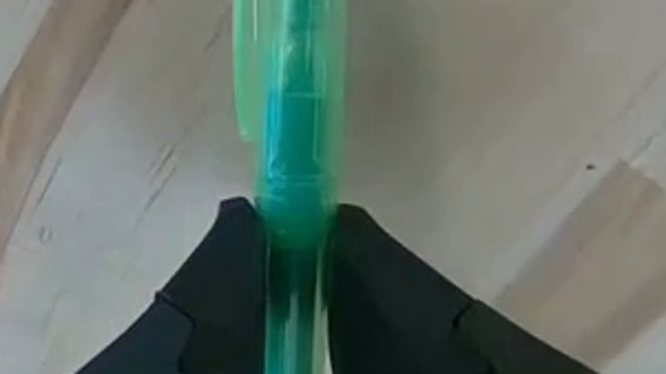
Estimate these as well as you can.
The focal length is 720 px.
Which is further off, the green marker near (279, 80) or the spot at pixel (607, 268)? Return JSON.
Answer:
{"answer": "spot at pixel (607, 268)"}
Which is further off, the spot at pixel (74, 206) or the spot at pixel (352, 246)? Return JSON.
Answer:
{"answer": "spot at pixel (74, 206)"}
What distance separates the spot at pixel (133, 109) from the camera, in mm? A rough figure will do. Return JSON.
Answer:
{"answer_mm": 114}
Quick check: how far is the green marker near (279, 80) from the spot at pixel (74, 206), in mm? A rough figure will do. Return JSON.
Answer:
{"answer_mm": 48}
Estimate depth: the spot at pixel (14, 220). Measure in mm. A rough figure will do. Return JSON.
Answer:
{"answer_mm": 120}
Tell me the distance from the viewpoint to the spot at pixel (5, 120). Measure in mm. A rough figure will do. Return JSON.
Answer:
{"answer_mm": 111}
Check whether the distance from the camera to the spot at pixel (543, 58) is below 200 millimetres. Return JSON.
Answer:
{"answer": true}
